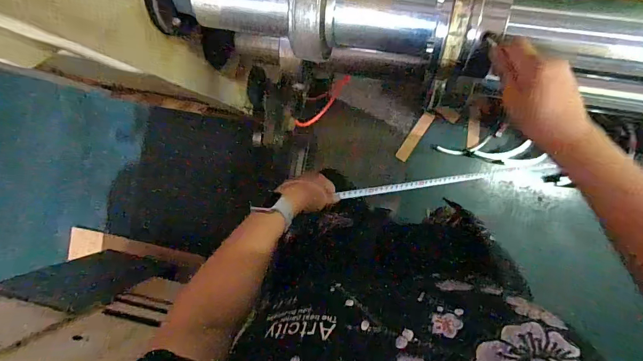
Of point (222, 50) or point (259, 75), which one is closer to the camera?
point (222, 50)

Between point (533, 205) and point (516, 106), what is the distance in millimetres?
1061

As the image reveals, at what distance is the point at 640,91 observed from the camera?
634 mm

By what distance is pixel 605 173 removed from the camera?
0.351 metres

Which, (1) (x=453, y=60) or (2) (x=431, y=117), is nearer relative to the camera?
(1) (x=453, y=60)

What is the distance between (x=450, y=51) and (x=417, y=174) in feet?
3.211

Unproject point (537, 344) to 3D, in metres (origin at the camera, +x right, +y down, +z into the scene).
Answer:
(0.128, 0.097, 0.223)

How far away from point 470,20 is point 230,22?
0.297 m

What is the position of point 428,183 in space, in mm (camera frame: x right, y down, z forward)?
(194, 6, 681)

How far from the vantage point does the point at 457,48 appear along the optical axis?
400 millimetres

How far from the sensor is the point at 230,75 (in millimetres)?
720

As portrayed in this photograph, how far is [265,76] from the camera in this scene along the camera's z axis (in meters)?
0.852

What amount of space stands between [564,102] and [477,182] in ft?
3.367

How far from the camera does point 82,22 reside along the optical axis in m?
0.397

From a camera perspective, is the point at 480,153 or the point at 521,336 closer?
the point at 521,336

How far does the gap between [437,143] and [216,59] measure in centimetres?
90.0

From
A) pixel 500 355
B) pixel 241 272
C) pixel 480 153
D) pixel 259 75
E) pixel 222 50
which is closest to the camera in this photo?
pixel 500 355

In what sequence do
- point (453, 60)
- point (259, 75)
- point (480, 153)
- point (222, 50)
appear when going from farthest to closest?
1. point (480, 153)
2. point (259, 75)
3. point (222, 50)
4. point (453, 60)

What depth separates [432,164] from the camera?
4.412ft

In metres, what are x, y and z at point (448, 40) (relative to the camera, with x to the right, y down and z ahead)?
(0.134, -0.149, 0.398)

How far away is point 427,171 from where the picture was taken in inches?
53.23

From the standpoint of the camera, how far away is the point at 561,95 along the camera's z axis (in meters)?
0.356

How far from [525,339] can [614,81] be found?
24.93 inches
